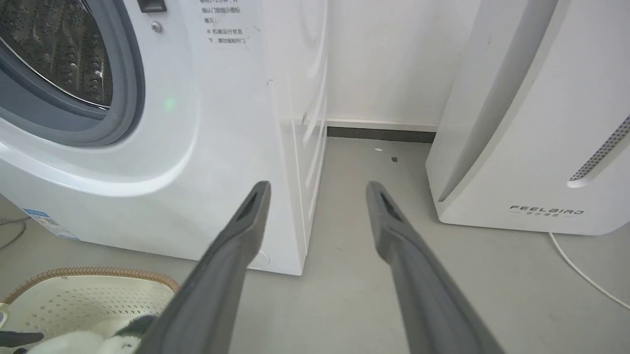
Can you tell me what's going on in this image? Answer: A gripper faces a gap on a grey floor between a white washing machine and another white appliance, with a basket at the lower left.
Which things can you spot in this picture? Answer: A front-loading washing machine, another white appliance, a woven-look basket with items in it, a white cord and two gripper fingers.
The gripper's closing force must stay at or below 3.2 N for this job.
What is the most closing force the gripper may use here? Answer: 3.2 N
In terms of depth, which comes first from the camera: the surface at (453, 66) or the white FEELBIRD appliance located at (517, 148)? Answer: Should be the white FEELBIRD appliance located at (517, 148).
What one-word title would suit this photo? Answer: Laundry
